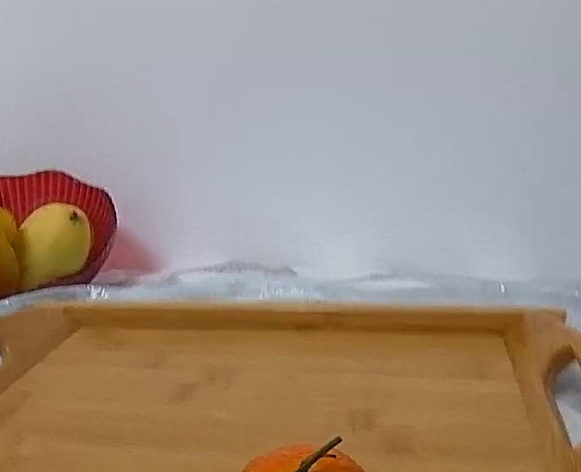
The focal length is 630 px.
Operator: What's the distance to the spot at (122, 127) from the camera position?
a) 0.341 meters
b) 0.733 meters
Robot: b
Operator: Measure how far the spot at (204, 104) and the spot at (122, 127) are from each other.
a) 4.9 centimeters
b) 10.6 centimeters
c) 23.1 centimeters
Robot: b
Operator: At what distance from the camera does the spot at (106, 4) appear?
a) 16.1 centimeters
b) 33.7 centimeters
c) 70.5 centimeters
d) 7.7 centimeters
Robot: c
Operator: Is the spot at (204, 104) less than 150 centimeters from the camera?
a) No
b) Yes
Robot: b
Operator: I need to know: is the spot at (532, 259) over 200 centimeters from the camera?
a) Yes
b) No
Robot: b
